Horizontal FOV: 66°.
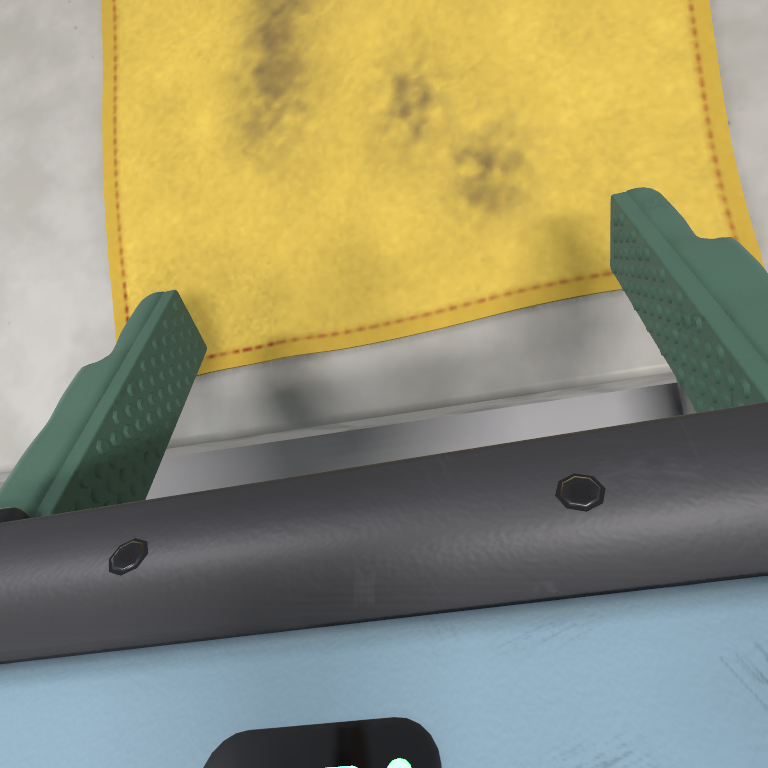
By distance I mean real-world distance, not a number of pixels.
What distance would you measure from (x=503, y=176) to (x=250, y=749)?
16.9 centimetres

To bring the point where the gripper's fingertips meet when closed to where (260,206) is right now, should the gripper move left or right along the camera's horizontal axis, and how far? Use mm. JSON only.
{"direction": "left", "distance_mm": 42}

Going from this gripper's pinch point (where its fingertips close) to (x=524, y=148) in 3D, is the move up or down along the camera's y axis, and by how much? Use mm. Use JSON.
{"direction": "up", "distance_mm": 45}

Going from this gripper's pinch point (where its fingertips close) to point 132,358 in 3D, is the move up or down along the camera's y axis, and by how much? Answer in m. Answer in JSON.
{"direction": "down", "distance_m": 0.022}

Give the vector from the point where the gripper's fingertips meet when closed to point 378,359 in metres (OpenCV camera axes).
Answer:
(-0.003, 0.020, 0.028)

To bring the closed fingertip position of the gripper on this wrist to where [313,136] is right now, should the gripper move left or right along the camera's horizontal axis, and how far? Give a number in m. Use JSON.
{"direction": "left", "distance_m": 0.025}

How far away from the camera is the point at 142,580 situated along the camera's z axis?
0.064 meters

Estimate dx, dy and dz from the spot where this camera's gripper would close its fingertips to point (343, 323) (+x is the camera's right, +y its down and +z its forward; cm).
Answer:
(-1.4, 0.8, 3.1)

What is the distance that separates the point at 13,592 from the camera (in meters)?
0.067

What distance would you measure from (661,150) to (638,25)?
4.2 cm

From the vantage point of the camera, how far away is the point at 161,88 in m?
0.208

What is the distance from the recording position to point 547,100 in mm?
181

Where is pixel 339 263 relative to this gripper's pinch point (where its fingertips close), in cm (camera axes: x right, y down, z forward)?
(-1.6, -1.1, 3.5)

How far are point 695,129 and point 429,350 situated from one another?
0.329 feet

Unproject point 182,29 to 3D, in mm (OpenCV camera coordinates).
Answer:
(-73, -128, 210)

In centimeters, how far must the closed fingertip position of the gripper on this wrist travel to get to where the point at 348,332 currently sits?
3.4

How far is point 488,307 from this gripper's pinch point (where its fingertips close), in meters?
0.038

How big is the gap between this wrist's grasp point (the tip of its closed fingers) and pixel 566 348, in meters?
0.057

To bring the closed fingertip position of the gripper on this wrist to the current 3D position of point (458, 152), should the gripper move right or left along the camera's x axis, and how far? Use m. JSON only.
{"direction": "right", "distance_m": 0.022}

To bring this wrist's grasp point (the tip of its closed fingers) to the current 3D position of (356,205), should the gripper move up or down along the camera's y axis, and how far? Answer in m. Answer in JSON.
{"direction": "up", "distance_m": 0.030}
